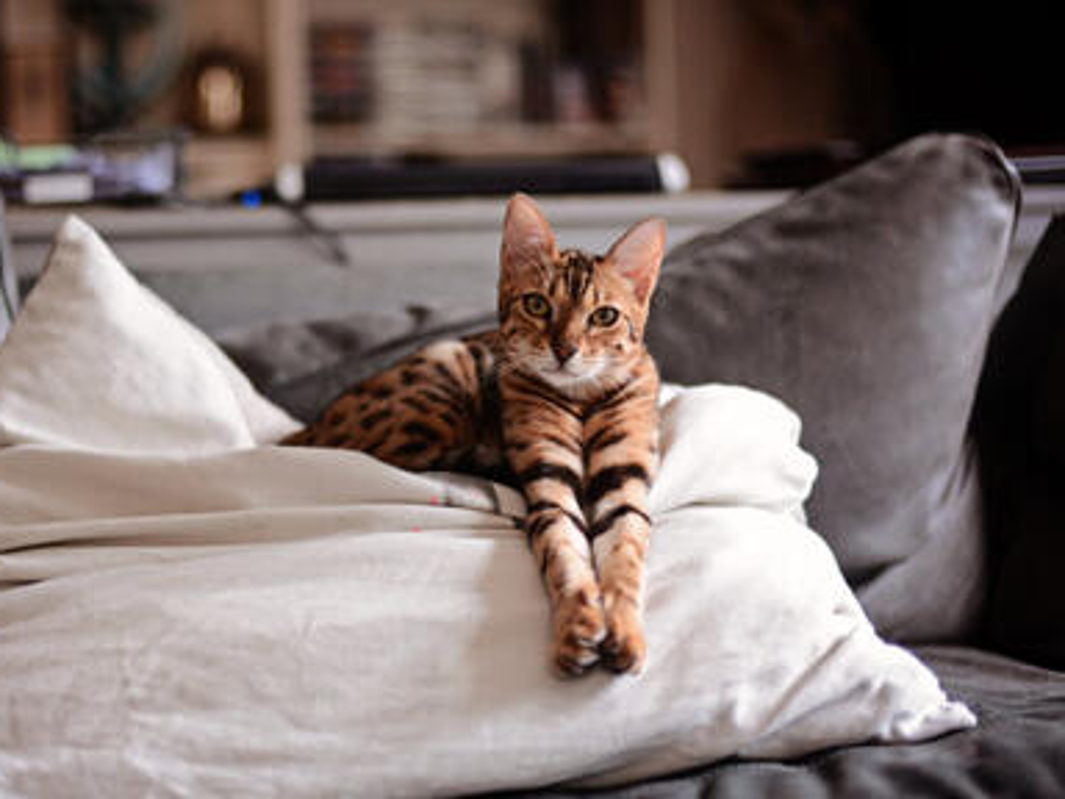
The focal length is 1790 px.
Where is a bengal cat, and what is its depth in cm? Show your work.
Pixel: (542, 423)
Edge pixels: (508, 206), (592, 661)
Span in the image = √((592 - 508)² + (661 - 206)²) = 463 px
True span ≈ 30.0 cm
Distance = focal length · true span / span in the image = 1790 · 30.0 / 463 = 116.0 cm
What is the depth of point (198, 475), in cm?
114.2
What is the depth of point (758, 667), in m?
1.036
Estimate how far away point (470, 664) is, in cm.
102.7
